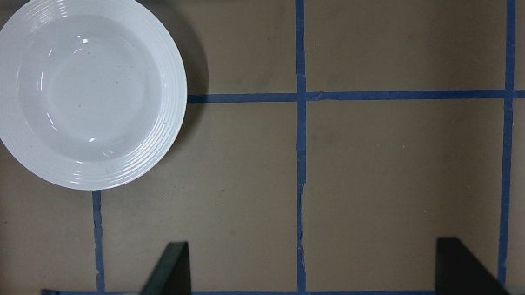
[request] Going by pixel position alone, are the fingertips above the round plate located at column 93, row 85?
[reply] No
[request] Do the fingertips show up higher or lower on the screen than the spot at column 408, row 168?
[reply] Lower
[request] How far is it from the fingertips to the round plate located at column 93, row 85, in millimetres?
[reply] Roughly 391 millimetres
